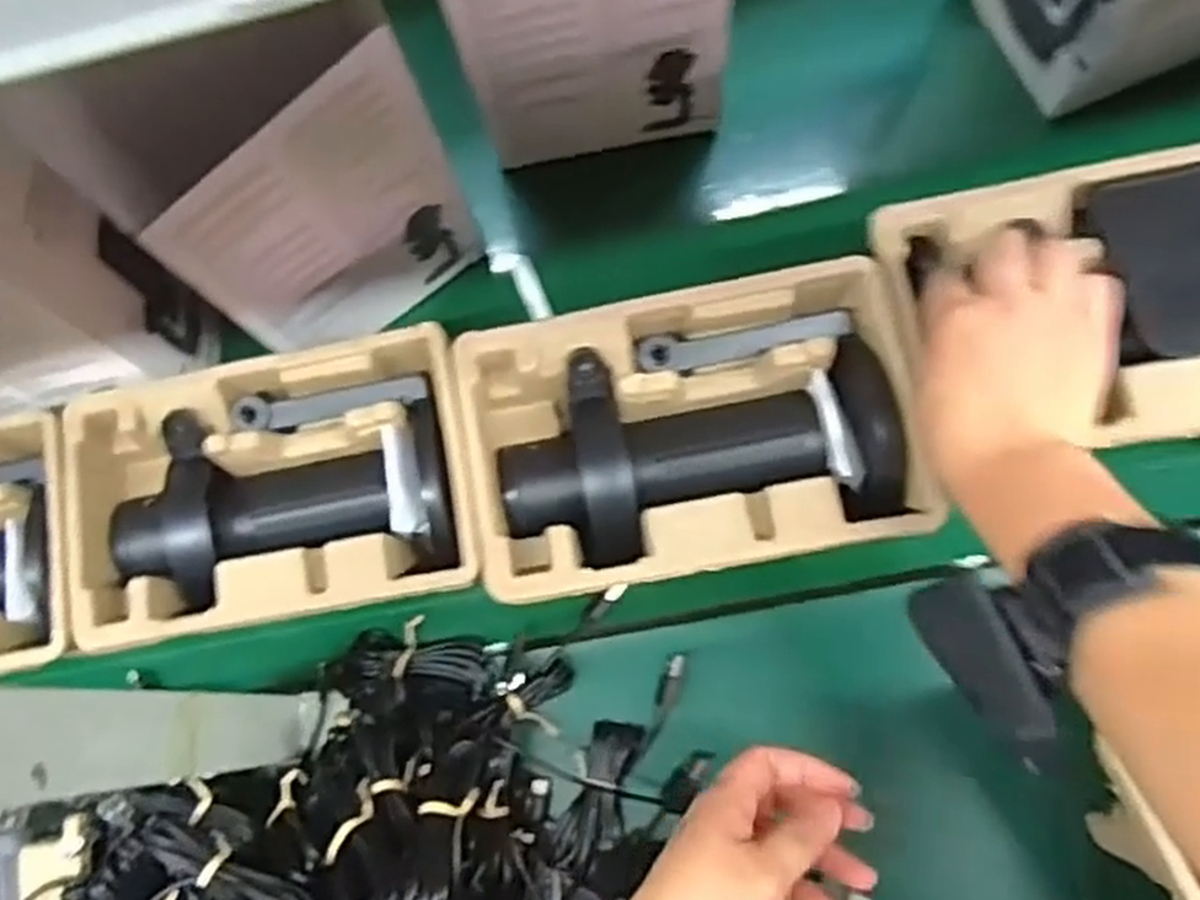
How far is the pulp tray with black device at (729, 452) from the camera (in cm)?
52.6
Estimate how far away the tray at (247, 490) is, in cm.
55.2
